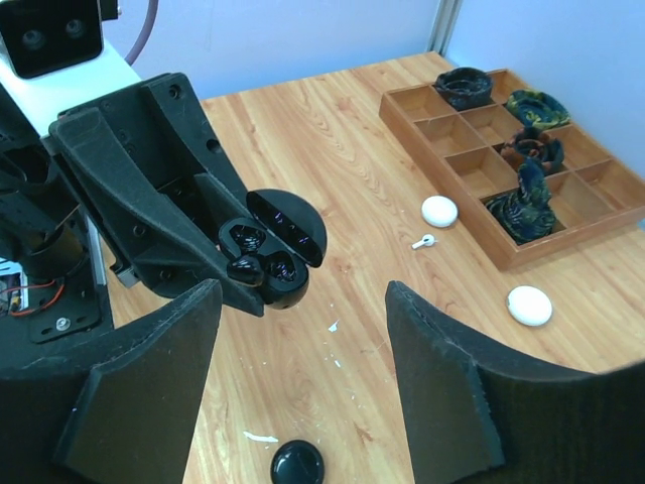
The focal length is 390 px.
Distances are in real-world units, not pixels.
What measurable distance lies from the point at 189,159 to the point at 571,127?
0.647 meters

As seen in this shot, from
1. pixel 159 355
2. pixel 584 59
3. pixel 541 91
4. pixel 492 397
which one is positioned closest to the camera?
pixel 492 397

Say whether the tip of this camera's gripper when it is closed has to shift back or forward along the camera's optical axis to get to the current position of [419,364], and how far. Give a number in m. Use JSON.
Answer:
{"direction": "back", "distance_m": 0.046}

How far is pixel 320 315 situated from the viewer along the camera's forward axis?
1.502 ft

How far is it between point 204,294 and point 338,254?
0.387m

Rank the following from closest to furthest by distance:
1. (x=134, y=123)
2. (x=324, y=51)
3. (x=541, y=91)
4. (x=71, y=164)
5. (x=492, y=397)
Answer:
(x=492, y=397)
(x=71, y=164)
(x=134, y=123)
(x=541, y=91)
(x=324, y=51)

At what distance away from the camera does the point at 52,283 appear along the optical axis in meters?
0.449

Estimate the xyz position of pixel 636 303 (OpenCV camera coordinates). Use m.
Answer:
(0.400, 0.080, 0.490)

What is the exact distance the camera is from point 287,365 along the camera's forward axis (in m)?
0.421

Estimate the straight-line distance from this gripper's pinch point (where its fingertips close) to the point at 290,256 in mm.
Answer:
29

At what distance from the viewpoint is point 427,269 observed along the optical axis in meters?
0.504

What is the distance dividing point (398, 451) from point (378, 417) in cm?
3.5

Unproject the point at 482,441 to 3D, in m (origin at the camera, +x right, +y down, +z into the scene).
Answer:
(0.027, 0.033, 0.064)

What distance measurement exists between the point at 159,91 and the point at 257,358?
306mm

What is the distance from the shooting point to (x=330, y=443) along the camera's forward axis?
14.86 inches

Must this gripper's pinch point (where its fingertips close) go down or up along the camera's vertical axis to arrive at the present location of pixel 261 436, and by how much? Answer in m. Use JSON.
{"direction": "down", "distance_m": 0.171}

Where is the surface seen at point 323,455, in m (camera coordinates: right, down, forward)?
(0.003, 0.205, 0.371)

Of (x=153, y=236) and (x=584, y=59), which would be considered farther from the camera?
(x=584, y=59)

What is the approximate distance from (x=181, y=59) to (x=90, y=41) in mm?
533

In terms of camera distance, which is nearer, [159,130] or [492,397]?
[492,397]

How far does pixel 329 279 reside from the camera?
1.597 ft

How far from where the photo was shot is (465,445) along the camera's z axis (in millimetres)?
72

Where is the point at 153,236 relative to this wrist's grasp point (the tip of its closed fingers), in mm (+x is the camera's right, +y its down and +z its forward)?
(-82, -21, 59)

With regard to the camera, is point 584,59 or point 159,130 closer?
point 159,130

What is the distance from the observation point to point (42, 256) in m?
0.412

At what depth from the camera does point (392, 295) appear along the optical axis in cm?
13.8

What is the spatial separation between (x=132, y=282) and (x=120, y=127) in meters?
0.085
